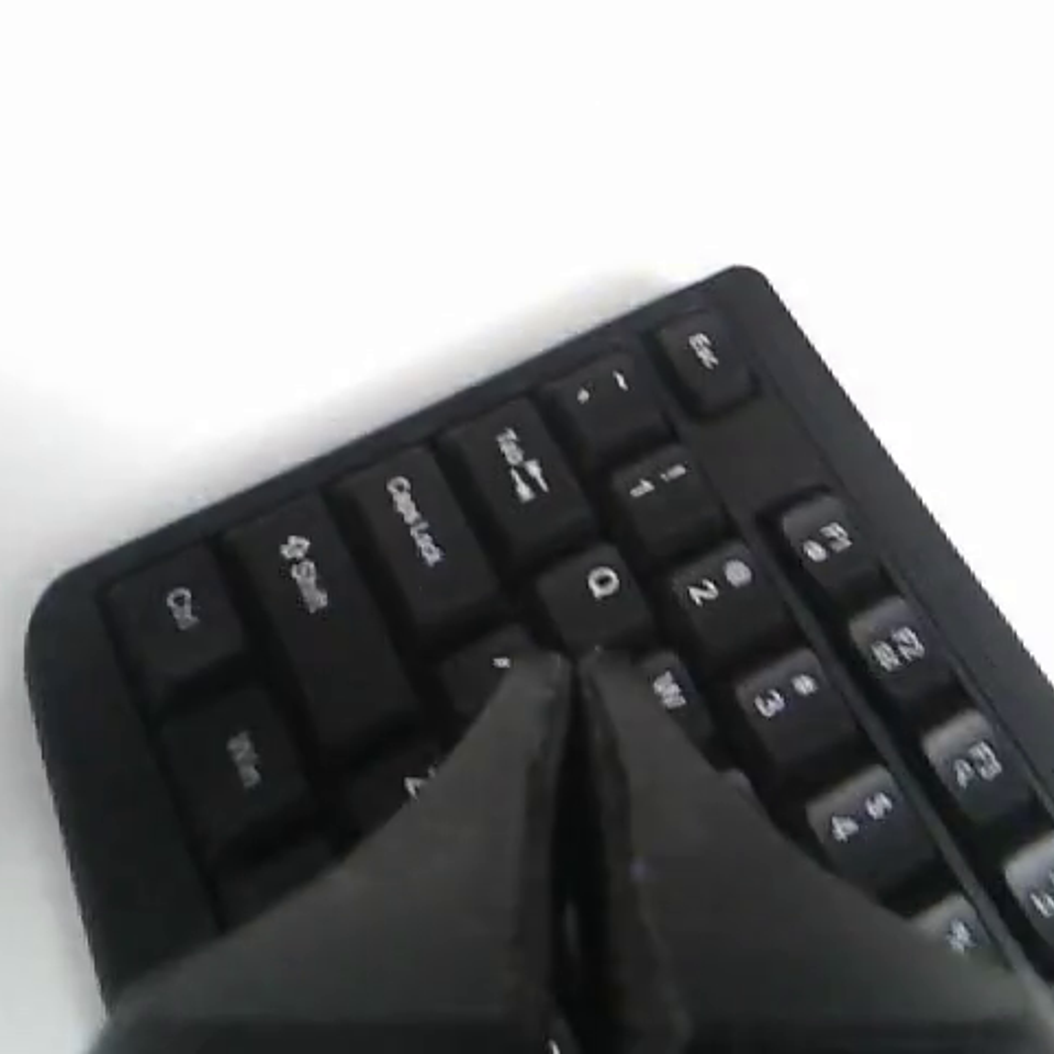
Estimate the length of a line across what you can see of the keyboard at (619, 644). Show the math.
Real size ≈ 15.3 cm
Opposite edges: (35, 613), (1035, 666)
Size in the image = √((1035 - 35)² + (666 - 613)²) = 1001 px
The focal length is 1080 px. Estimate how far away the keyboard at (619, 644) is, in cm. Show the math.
Distance from the camera = focal length × real size / size in the image = 1080 × 15.3 / 1001 = 16.5 cm
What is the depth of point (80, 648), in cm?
16.5
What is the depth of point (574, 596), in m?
0.166
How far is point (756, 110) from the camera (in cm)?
23.1
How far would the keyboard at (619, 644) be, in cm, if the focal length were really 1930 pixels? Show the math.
Distance from the camera = focal length × real size / size in the image = 1930 × 15.3 / 1001 = 29.5 cm
